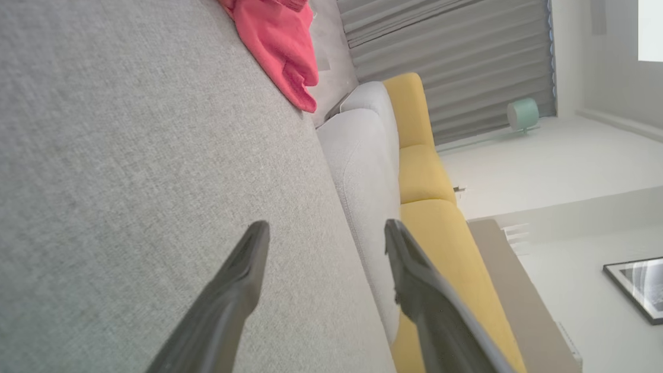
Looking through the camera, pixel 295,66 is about 1.0 ft away.
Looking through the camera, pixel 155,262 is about 0.4 ft away.
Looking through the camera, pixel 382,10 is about 10.7 ft away.
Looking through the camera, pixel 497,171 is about 8.2 ft away.
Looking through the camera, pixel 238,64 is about 0.8 ft away.
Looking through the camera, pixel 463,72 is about 11.0 ft away.
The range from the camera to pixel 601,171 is 6.6 ft.
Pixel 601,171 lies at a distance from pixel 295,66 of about 8.4 ft.
